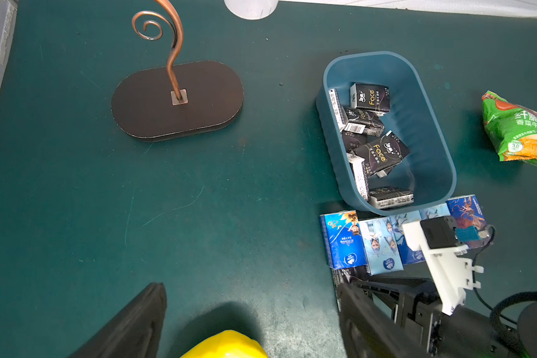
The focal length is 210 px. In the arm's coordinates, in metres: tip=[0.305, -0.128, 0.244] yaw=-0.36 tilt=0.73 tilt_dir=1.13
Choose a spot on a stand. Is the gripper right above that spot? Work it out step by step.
Stand: pixel (179, 99)
Going straight down, the gripper lands at: (240, 256)
Offset right in the image ≈ -0.104 m
Offset up in the image ≈ 0.232 m
Image right, in the arm's axes = (cos(yaw), sin(yaw)) = (cos(-0.36), sin(-0.36)) = (0.936, -0.352)
Image up, in the arm's axes = (-sin(yaw), cos(yaw)) = (0.352, 0.936)
Move = offset right × image right + offset up × image up = -0.104 × (0.936, -0.352) + 0.232 × (0.352, 0.936) = (-0.016, 0.254) m
New position = tip + move = (0.305, -0.128) + (-0.016, 0.254) = (0.289, 0.126) m
Distance to move = √((-0.016)² + 0.254²) = 0.255 m
Lined up (within 0.02 m)? 0.255 ≥ 0.02, so no
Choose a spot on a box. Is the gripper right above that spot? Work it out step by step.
Box: pixel (425, 134)
Going straight down, the gripper lands at: (240, 256)
Offset right in the image ≈ 0.281 m
Offset up in the image ≈ 0.171 m
Image right, in the arm's axes = (cos(yaw), sin(yaw)) = (cos(-0.36), sin(-0.36)) = (0.936, -0.352)
Image up, in the arm's axes = (-sin(yaw), cos(yaw)) = (0.352, 0.936)
Move = offset right × image right + offset up × image up = 0.281 × (0.936, -0.352) + 0.171 × (0.352, 0.936) = (0.323, 0.061) m
New position = tip + move = (0.305, -0.128) + (0.323, 0.061) = (0.628, -0.067) m
Distance to move = √(0.323² + 0.061²) = 0.329 m
Lined up (within 0.02 m)? 0.329 ≥ 0.02, so no
